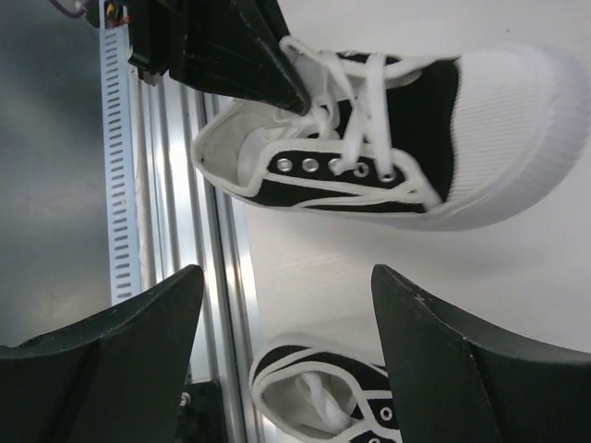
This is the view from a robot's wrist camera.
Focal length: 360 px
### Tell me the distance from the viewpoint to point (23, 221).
around 45.6 cm

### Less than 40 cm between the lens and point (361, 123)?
yes

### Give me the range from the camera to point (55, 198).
around 45.2 cm

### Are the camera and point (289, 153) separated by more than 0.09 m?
yes

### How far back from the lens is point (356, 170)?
around 19.7 cm

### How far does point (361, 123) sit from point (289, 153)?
around 4.3 cm

